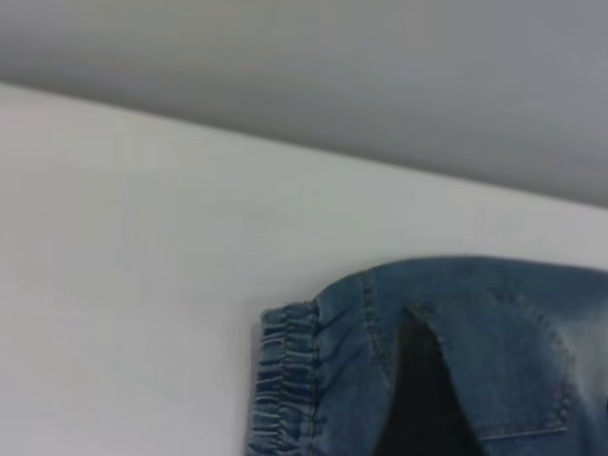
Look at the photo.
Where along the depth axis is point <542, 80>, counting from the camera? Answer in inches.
approximately 21.9 in

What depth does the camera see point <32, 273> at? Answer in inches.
approximately 16.7 in

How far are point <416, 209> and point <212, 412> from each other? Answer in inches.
approximately 10.6 in

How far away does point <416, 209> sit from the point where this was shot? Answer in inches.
approximately 21.7 in

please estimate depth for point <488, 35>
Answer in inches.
approximately 20.4 in

